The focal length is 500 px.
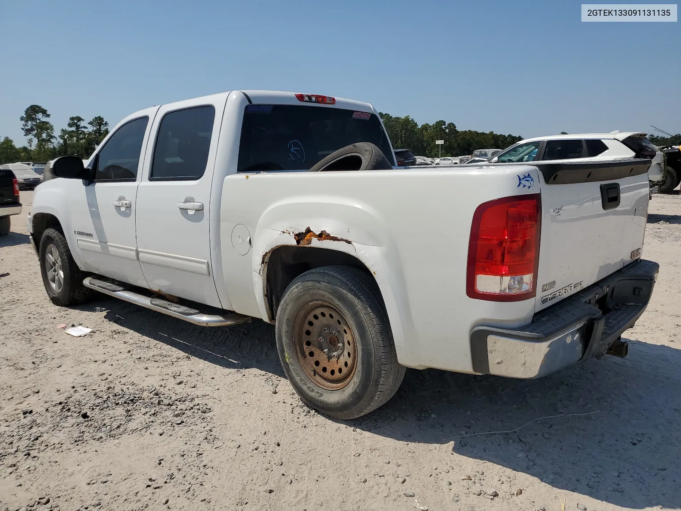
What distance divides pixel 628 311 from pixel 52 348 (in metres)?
4.58

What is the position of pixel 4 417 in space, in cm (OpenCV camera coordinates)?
(-218, 105, 326)

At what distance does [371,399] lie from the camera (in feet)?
9.35

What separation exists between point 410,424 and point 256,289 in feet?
4.34

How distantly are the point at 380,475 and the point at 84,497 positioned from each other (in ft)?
4.82

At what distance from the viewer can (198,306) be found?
449 centimetres

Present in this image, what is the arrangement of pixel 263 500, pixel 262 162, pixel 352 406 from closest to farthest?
pixel 263 500
pixel 352 406
pixel 262 162

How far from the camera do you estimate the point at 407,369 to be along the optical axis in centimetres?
383

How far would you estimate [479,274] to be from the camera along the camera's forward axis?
7.75ft

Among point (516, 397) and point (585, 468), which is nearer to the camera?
point (585, 468)

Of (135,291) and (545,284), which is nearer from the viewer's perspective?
(545,284)

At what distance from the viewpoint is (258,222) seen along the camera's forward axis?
3.28m

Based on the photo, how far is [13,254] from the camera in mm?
9500

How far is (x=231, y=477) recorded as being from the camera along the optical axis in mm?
2584

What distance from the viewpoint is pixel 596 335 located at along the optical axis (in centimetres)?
261

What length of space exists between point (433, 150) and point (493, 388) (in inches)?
3070

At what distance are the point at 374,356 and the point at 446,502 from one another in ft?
2.58

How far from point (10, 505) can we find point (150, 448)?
2.23 feet

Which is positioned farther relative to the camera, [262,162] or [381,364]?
[262,162]

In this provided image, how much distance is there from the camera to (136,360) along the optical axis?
4.16 m

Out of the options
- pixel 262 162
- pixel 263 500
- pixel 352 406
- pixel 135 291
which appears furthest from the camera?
pixel 135 291

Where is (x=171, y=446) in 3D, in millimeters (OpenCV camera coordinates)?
(-970, 1092, 2889)

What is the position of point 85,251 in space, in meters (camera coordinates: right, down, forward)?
(-2.54, -0.04, 5.02)
